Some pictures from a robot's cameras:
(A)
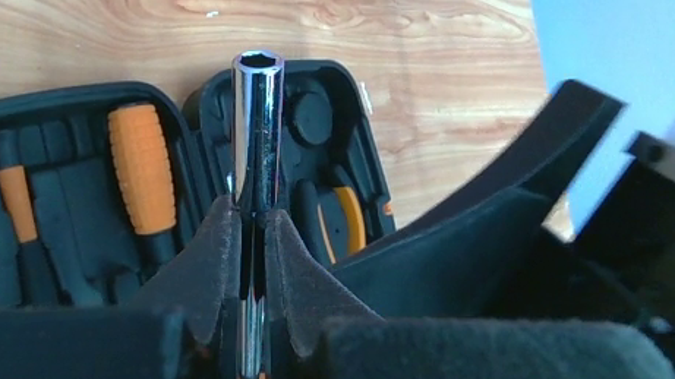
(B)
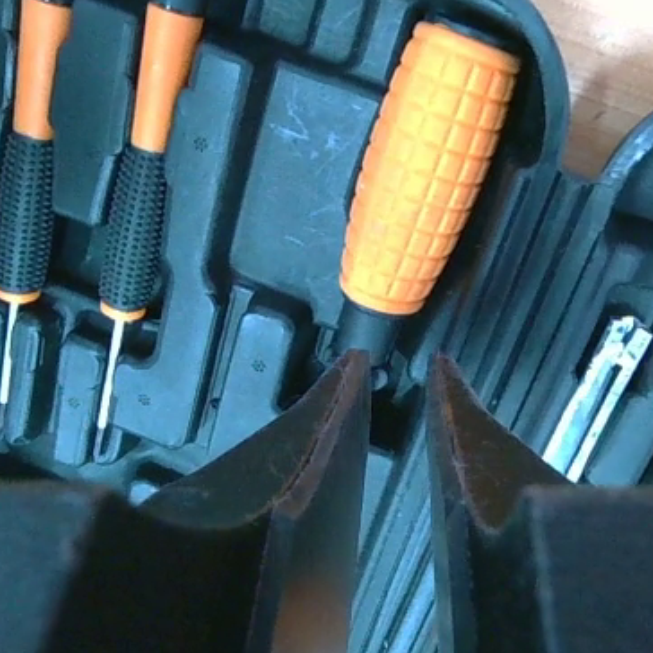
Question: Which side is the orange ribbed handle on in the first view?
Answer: left

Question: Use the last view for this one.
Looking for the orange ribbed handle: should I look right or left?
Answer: right

